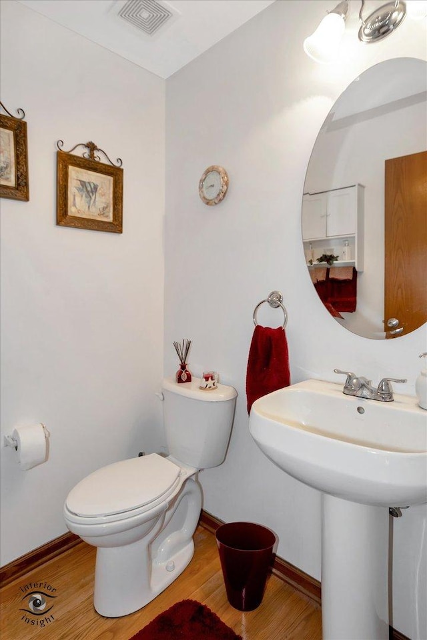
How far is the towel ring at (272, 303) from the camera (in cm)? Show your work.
Endpoints: (281, 293), (281, 326)
Real size ~ 13.7 cm
Apparent size = 326 - 293 = 33 px
Focal length ~ 380 px
Distance = focal length * real size / apparent size = 380 * 13.7 / 33 = 157.8 cm
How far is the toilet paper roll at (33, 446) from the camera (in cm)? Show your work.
Endpoints: (30, 424), (30, 469)
Real size ~ 18.4 cm
Apparent size = 469 - 424 = 45 px
Distance = focal length * real size / apparent size = 380 * 18.4 / 45 = 155.4 cm
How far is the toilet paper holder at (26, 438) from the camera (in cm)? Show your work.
Endpoints: (4, 439), (49, 439)
Real size ~ 18.8 cm
Apparent size = 49 - 4 = 45 px
Distance = focal length * real size / apparent size = 380 * 18.8 / 45 = 158.8 cm
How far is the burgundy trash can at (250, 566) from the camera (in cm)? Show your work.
Endpoints: (246, 521), (246, 611)
Real size ~ 34.1 cm
Apparent size = 611 - 521 = 90 px
Distance = focal length * real size / apparent size = 380 * 34.1 / 90 = 144.0 cm
